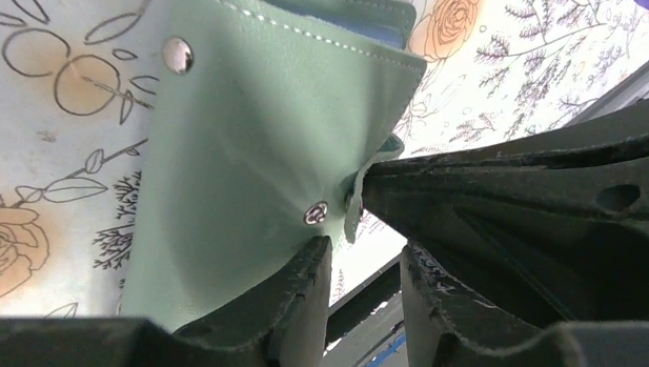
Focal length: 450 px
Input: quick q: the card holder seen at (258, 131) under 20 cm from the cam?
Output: Yes
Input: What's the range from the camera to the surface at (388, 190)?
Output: ~13.7 cm
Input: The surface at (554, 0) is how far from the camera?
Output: ~18.8 cm
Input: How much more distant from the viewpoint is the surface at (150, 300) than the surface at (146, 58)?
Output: ~2.3 cm
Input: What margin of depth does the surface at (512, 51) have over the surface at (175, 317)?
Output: ~6.5 cm
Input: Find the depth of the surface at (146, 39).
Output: ~9.6 cm
